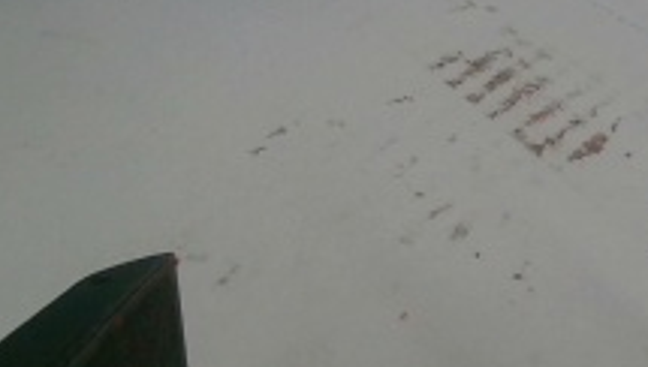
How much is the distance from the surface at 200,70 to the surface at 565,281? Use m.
0.140 meters.
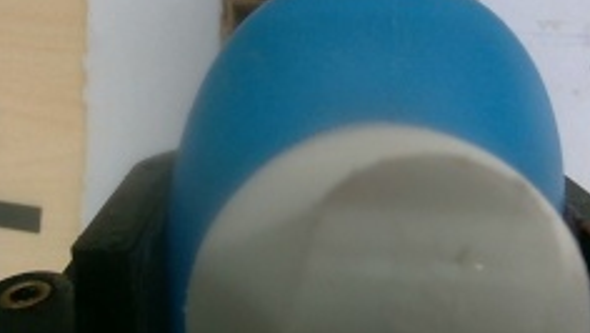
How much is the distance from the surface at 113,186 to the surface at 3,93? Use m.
0.117 meters.
